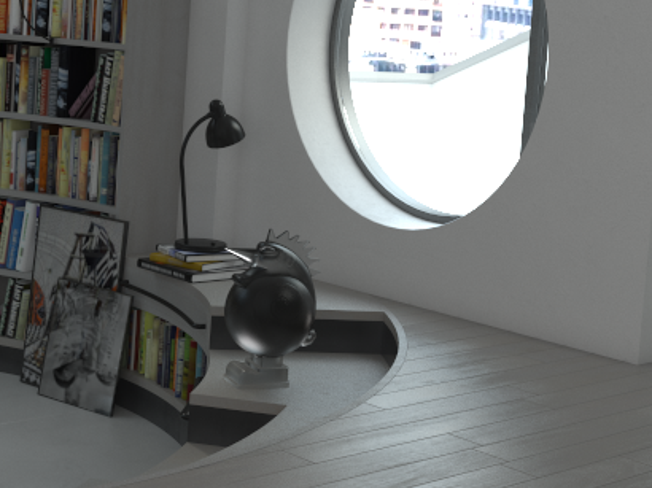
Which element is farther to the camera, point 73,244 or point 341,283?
point 73,244

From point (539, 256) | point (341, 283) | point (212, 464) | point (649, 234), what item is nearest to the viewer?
point (212, 464)

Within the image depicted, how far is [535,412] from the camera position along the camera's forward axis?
14.2ft

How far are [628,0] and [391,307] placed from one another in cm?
159

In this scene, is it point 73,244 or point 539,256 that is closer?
point 539,256

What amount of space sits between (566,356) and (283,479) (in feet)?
6.02

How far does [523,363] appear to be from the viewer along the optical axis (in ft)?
16.3

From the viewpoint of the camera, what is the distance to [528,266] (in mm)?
5374

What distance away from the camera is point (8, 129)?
22.6 feet

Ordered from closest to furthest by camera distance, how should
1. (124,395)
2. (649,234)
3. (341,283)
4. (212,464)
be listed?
(212,464) < (649,234) < (341,283) < (124,395)

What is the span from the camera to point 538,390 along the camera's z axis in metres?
4.60

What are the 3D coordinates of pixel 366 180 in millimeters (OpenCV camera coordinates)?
(182, -287, 6323)

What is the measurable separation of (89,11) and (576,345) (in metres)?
2.83

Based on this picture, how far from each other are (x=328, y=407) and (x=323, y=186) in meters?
1.54

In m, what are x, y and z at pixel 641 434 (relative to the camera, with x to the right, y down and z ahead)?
(0.92, 0.56, 4.17)

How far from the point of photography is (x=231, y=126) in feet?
20.1

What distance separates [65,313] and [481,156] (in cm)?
1930

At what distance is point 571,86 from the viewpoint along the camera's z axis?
17.0ft

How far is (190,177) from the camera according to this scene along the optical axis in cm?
664

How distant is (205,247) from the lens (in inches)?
240

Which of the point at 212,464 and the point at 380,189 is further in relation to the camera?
the point at 380,189

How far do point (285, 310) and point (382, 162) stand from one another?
20685 millimetres

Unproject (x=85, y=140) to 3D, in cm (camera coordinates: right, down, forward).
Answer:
(-114, -49, 667)
